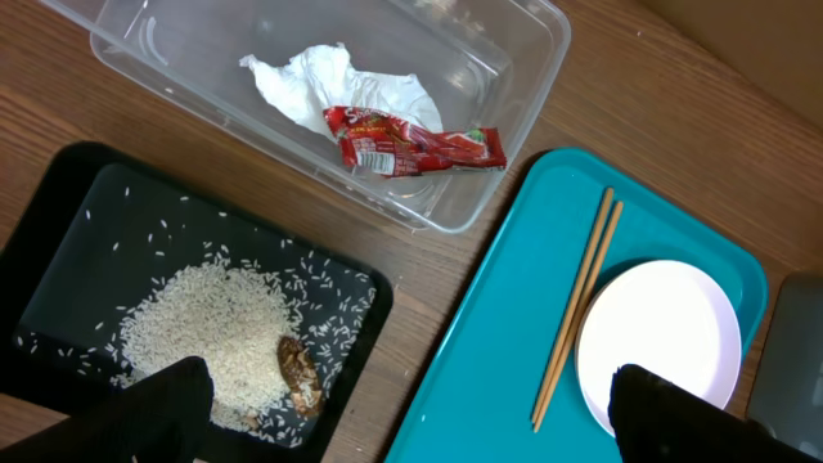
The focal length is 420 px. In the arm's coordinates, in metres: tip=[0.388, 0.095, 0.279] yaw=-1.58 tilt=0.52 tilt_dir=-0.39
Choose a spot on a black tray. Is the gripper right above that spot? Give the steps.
Black tray: pixel (55, 242)
Going straight down, the gripper lands at: (346, 276)
Error right in the image: about -0.226 m
Error up in the image: about 0.028 m
Image right, in the arm's axes = (cos(yaw), sin(yaw)) = (cos(-1.58), sin(-1.58)) = (-0.009, -1.000)
Image up, in the arm's axes = (-sin(yaw), cos(yaw)) = (1.000, -0.009)
Move = error right * image right + error up * image up = -0.226 * (-0.009, -1.000) + 0.028 * (1.000, -0.009) = (0.030, 0.226) m
Goal = tip + move = (0.388, 0.095) + (0.030, 0.226) = (0.418, 0.321) m
Length of the move = sqrt(0.030^2 + 0.226^2) = 0.228 m
Lined up (within 0.02 m)? 0.228 >= 0.02, so no
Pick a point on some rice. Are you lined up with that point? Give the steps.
Rice: pixel (215, 317)
Going straight down, the gripper lands at: (346, 276)
Error right in the image: about -0.108 m
Error up in the image: about -0.033 m
Image right, in the arm's axes = (cos(yaw), sin(yaw)) = (cos(-1.58), sin(-1.58)) = (-0.009, -1.000)
Image up, in the arm's axes = (-sin(yaw), cos(yaw)) = (1.000, -0.009)
Move = error right * image right + error up * image up = -0.108 * (-0.009, -1.000) + (-0.033) * (1.000, -0.009) = (-0.032, 0.108) m
Goal = tip + move = (0.388, 0.095) + (-0.032, 0.108) = (0.356, 0.203) m
Length of the move = sqrt((-0.032)^2 + 0.108^2) = 0.113 m
Lined up (within 0.02 m)? 0.113 >= 0.02, so no
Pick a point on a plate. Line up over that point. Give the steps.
Plate: pixel (661, 327)
Going straight down, the gripper lands at: (346, 276)
Error right in the image: about 0.321 m
Error up in the image: about -0.054 m
Image right, in the arm's axes = (cos(yaw), sin(yaw)) = (cos(-1.58), sin(-1.58)) = (-0.009, -1.000)
Image up, in the arm's axes = (-sin(yaw), cos(yaw)) = (1.000, -0.009)
Move = error right * image right + error up * image up = 0.321 * (-0.009, -1.000) + (-0.054) * (1.000, -0.009) = (-0.057, -0.321) m
Goal = tip + move = (0.388, 0.095) + (-0.057, -0.321) = (0.331, -0.226) m
Length of the move = sqrt((-0.057)^2 + (-0.321)^2) = 0.326 m
Already lined up (within 0.02 m)? 0.326 >= 0.02, so no
